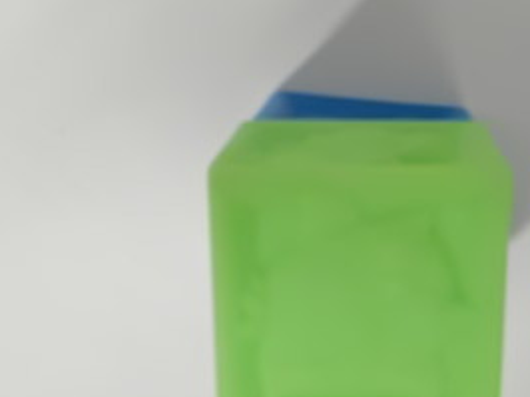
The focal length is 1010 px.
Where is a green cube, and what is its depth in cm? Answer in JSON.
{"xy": [359, 232], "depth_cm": 17.9}
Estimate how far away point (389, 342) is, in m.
0.185
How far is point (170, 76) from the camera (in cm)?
27.2
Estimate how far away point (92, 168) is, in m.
0.280
